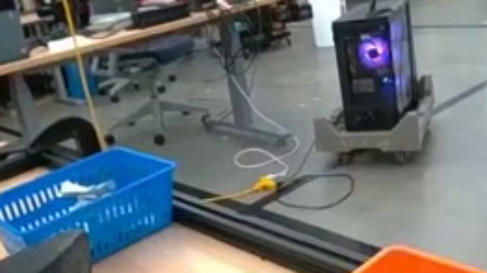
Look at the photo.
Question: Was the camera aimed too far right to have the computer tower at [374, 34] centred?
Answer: No.

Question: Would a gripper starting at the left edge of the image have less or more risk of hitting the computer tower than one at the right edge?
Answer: Less.

